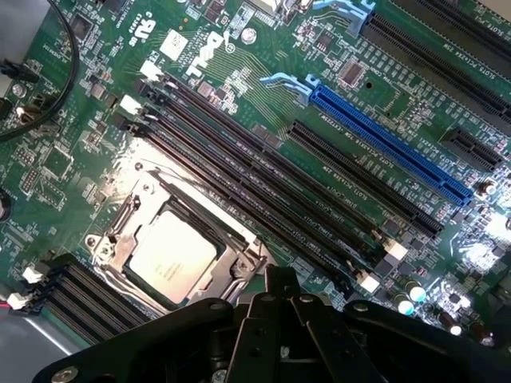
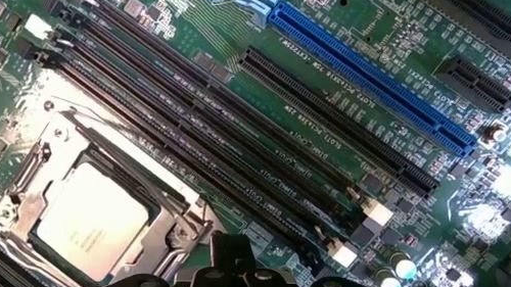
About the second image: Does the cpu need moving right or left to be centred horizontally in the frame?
right
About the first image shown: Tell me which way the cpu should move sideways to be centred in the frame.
right
